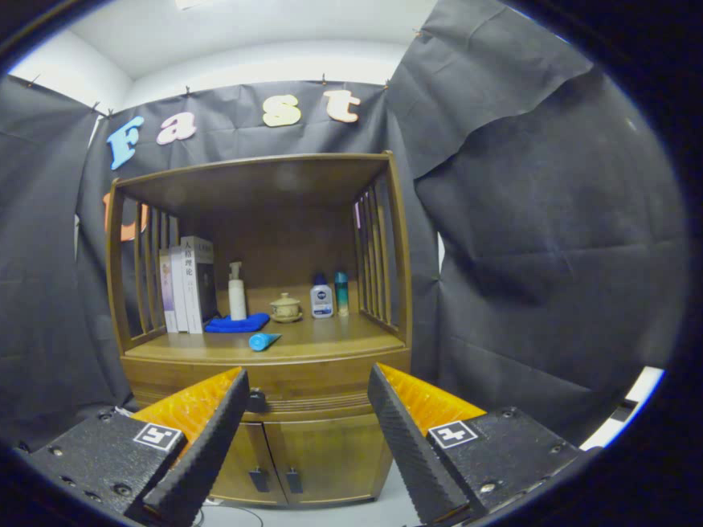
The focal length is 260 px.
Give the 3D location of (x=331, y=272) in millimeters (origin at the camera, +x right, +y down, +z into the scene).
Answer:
(-58, 31, 758)

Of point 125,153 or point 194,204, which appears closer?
point 194,204

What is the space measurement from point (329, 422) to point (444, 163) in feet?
3.40

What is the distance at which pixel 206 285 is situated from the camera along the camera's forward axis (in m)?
0.60

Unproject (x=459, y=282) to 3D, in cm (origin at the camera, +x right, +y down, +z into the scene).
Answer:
(43.9, 8.3, 97.2)

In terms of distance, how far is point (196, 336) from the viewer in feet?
1.62

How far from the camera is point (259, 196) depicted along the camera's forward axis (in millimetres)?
587

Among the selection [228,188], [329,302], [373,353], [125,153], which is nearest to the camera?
[373,353]

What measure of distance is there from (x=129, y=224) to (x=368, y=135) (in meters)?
1.28

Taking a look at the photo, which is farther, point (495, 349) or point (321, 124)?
point (321, 124)

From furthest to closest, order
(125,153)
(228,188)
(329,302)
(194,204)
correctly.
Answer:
1. (125,153)
2. (329,302)
3. (194,204)
4. (228,188)

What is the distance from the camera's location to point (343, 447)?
1.222 ft

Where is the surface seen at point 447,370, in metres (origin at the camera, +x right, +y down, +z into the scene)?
(0.415, 0.499, 0.935)

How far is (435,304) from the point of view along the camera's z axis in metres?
1.12

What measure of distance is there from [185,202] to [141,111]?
1235 millimetres

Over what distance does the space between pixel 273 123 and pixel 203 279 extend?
1.04m

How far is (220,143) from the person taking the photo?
1.04 metres

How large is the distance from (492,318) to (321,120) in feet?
4.31

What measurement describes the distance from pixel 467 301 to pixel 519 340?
0.30 metres

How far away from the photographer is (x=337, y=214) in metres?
0.77

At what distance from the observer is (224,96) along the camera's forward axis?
1.04 meters

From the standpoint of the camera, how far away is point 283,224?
0.73 metres

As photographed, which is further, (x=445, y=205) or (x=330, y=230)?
(x=445, y=205)
